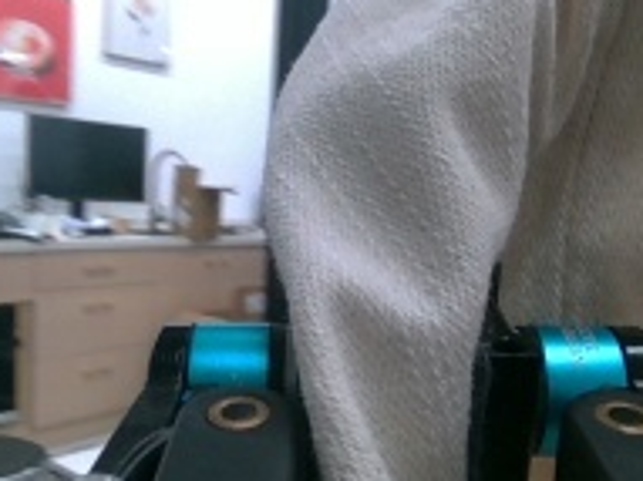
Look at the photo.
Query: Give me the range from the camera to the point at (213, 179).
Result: 421.0 cm
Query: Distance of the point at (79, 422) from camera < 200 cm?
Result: no
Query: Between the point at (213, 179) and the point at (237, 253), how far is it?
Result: 67.9 cm
